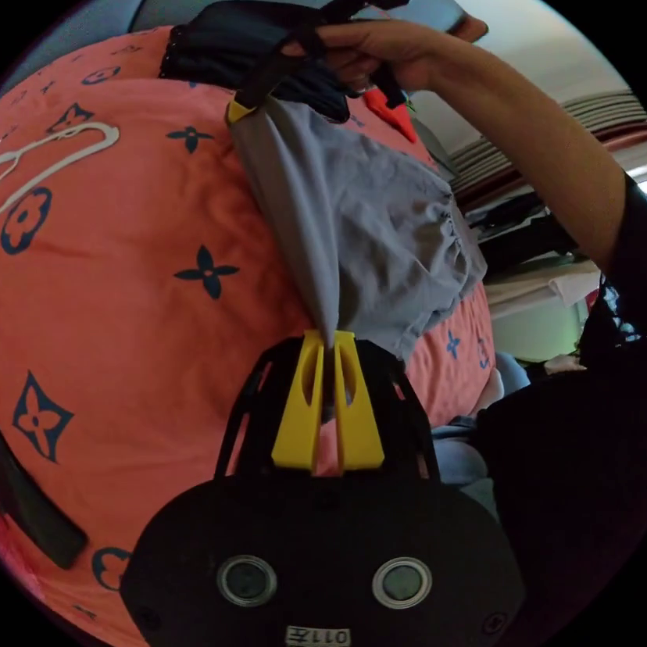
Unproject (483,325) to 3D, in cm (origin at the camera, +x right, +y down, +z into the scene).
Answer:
(40.2, 0.2, 47.1)

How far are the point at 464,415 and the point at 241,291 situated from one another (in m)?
0.461

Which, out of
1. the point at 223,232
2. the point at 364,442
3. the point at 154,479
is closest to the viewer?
the point at 364,442

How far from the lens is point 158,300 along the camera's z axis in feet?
0.430

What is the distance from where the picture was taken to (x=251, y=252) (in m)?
0.180

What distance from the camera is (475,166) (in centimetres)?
111.3

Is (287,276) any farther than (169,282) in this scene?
Yes

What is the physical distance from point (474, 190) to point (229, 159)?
173.6cm

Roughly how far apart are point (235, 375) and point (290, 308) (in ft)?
0.242

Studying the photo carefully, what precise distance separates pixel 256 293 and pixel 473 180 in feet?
5.921

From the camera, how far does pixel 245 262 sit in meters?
0.176

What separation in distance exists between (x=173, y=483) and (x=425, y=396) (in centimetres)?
31.0

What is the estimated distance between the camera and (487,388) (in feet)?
1.465

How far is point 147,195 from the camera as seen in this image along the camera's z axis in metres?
0.132

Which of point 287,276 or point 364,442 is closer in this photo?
point 364,442

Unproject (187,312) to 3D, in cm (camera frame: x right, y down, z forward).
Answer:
(-9.9, -0.8, 14.3)

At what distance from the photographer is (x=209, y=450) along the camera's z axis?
0.131 metres

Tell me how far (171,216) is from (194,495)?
0.630 ft

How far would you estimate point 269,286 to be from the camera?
0.603 feet

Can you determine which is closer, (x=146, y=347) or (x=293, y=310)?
(x=146, y=347)

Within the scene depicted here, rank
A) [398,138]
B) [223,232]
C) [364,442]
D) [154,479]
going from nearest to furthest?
[364,442], [154,479], [223,232], [398,138]

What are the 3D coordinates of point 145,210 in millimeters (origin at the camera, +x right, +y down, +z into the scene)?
(-145, -95, 131)

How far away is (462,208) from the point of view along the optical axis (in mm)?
1281
